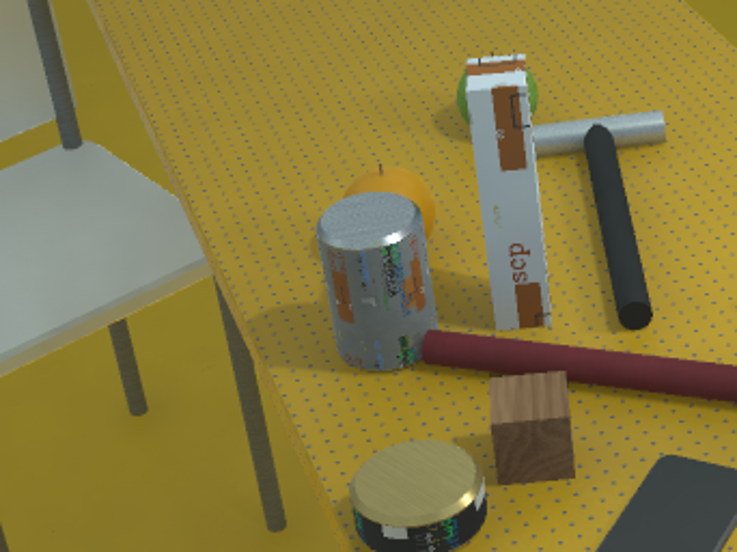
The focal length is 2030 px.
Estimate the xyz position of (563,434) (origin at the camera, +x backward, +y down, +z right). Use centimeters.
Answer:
(-129.6, 10.1, 12.5)

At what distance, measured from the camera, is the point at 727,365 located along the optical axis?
1353mm

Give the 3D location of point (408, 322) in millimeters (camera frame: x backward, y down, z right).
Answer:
(-1423, 32, 28)

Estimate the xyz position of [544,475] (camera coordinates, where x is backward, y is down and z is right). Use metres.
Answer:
(-1.314, 0.129, 0.114)

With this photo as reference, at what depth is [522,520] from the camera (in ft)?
4.223

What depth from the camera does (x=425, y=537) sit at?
1.255 m

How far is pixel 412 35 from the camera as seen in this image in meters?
1.895

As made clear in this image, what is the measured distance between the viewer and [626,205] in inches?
61.01

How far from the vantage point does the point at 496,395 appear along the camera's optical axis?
131.8cm

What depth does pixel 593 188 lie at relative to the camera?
1586 mm

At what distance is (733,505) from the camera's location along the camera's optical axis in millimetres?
1257

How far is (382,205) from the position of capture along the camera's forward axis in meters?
1.423
